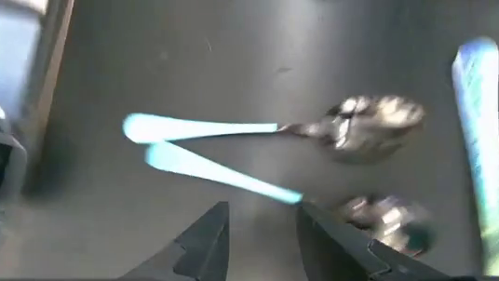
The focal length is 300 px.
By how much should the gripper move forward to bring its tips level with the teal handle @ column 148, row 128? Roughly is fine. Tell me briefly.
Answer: 9 centimetres more.
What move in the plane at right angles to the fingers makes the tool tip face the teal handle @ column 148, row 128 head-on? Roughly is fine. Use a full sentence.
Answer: The offset is 7 centimetres to the left and 1 centimetre up.
